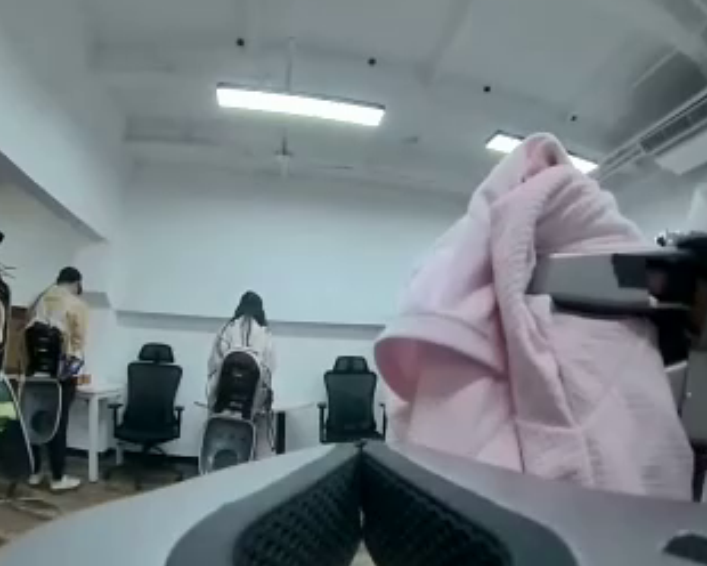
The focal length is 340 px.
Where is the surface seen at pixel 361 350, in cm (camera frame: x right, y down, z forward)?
(7.6, 65.0, 327.7)

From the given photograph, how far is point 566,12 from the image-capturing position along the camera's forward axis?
1749mm

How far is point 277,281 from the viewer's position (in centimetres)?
322.1

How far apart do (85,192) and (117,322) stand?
1237mm

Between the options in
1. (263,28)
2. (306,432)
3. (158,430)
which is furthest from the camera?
(306,432)

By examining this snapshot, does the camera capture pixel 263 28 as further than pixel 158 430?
No

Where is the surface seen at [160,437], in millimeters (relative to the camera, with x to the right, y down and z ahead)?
(-1505, 1200, 2361)

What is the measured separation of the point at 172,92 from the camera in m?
2.482

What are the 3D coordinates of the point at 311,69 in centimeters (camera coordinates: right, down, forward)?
(-33.0, -165.2, 241.0)

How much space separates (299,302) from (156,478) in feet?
6.416

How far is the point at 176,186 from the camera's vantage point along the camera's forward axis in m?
3.175

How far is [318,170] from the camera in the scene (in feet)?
10.943

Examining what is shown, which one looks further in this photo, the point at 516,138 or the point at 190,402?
the point at 190,402

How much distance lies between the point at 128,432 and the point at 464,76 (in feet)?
12.542

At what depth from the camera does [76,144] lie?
6.771 feet

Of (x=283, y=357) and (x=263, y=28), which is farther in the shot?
(x=283, y=357)

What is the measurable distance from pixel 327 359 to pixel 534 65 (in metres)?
3.085

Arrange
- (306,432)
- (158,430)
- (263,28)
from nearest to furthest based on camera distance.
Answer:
(263,28)
(158,430)
(306,432)

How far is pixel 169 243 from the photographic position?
10.085 ft

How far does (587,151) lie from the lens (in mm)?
3041

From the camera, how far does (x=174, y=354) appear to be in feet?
9.646

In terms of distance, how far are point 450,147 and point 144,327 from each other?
11.196 feet

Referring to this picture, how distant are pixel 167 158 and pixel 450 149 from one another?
2827 mm
